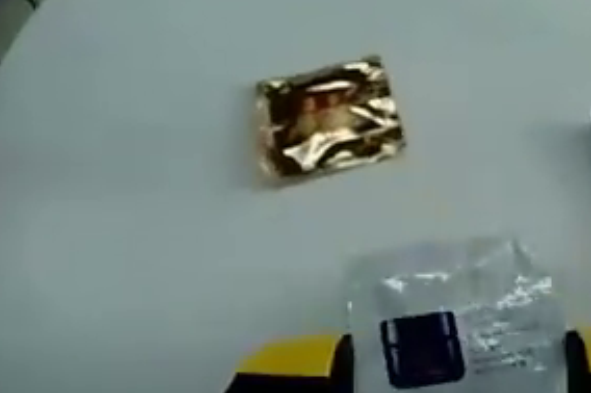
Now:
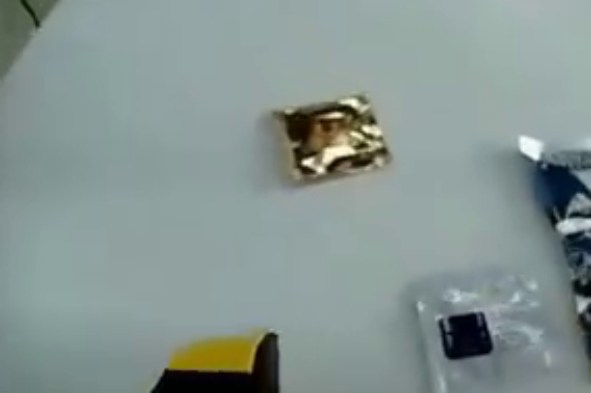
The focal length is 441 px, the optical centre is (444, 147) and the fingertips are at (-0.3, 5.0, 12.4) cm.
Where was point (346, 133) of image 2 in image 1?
[348, 110]
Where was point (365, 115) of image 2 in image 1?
[376, 83]
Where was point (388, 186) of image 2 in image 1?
[407, 177]
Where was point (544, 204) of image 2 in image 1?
out of view
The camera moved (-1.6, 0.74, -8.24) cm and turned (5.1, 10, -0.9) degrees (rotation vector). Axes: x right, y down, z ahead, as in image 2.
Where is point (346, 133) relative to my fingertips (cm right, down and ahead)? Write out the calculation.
Same point in image 1: (348, 110)
Lens distortion: small
Corrected for the turn = (348, 110) rotated by (-5.1, -10, 0.9) degrees = (264, 146)
Shift in x = 264 − 346 = -82 px
Pixels from centre = 264 − 444 = -180 px
Depth = (focal length × move right − pixels from centre × move ahead) ÷ shift = (441 × (-1.6) − (-180) × (-8.24)) ÷ (-82) = (-705.6 − 1483.2) ÷ (-82) = -2188.8 ÷ (-82) = 26.7 cm
Right of the camera = (x − centre x) × depth ÷ focal length = (346 − 444) × 26.7 ÷ 441 = -5.9 cm
Down from the camera = (y − centre y) × depth ÷ focal length = (133 − 147) × 26.7 ÷ 441 = -0.8 cm
From the fingertips = (right, down, depth) − fingertips = (-5.9, -0.8, 26.7) − (-0.3, 5.0, 12.4) = (-5.6, -5.8, 14.3) cm
If I closed now, would that point be between the fingertips? no
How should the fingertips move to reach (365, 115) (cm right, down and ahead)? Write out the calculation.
Same point in image 1: (376, 83)
Lens distortion: small
Corrected for the turn = (376, 83) rotated by (-5.1, -10, 0.9) degrees = (296, 119)
Shift in x = 296 − 365 = -69 px
Pixels from centre = 296 − 444 = -148 px
Depth = (focal length × move right − pixels from centre × move ahead) ÷ shift = (441 × (-1.6) − (-148) × (-8.24)) ÷ (-69) = (-705.6 − 1219.52) ÷ (-69) = -1925.12 ÷ (-69) = 27.9 cm
Right of the camera = (x − centre x) × depth ÷ focal length = (365 − 444) × 27.9 ÷ 441 = -5.0 cm
Down from the camera = (y − centre y) × depth ÷ focal length = (115 − 147) × 27.9 ÷ 441 = -2.0 cm
From the fingertips = (right, down, depth) − fingertips = (-5.0, -2.0, 27.9) − (-0.3, 5.0, 12.4) = (-4.7, -7.0, 15.5) cm
If I closed now, would that point be between the fingertips? no
